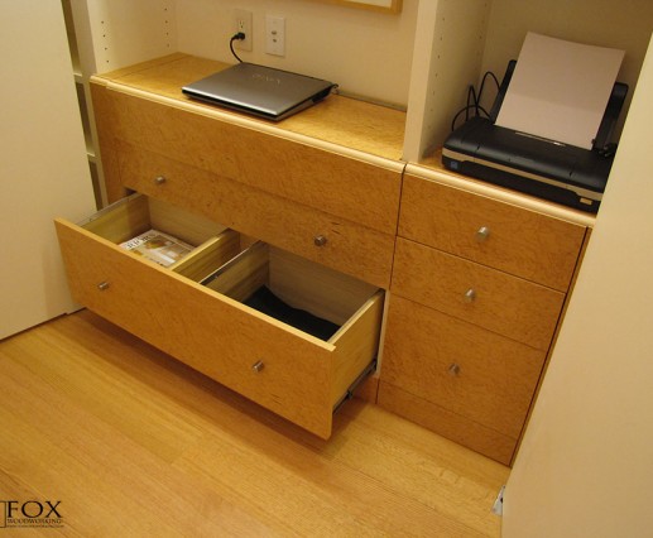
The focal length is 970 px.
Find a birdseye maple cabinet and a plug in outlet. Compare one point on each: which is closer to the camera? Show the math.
Birdseye maple cabinet: at (321, 258), depth: about 249.9 cm
Plug in outlet: at (244, 28), depth: about 275.0 cm
Compare the depths: 249.9 < 275.0
Answer: birdseye maple cabinet
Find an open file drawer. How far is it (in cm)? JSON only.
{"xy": [222, 316], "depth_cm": 240.0}
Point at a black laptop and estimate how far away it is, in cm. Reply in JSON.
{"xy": [260, 90], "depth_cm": 254.6}
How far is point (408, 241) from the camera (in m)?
2.324
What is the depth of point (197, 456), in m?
2.477
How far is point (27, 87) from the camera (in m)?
2.552
